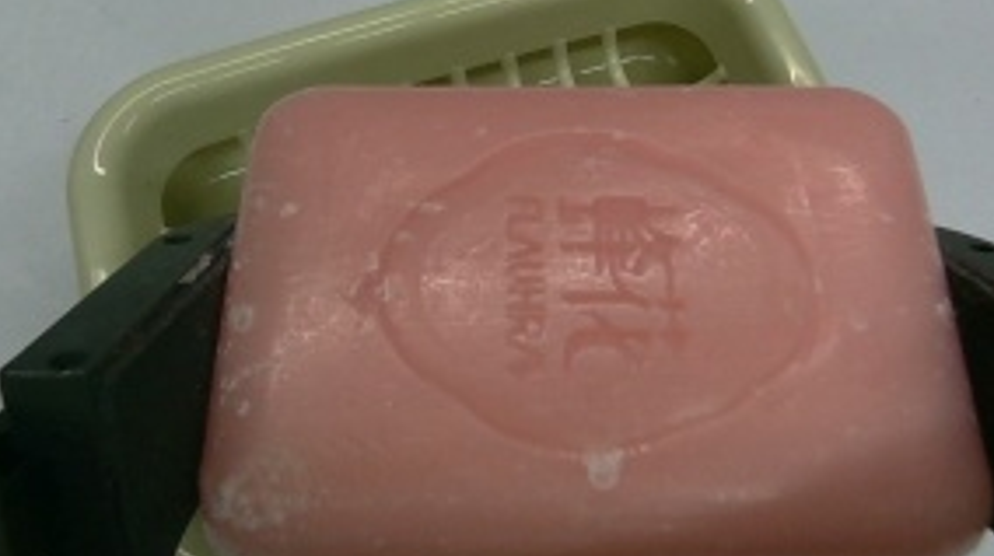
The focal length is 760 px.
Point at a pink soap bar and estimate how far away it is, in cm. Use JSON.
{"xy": [589, 351], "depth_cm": 7.1}
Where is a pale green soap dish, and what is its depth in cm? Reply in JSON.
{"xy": [645, 12], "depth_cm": 13.9}
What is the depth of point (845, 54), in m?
0.17
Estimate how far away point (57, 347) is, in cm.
6.5
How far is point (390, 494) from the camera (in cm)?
6.7
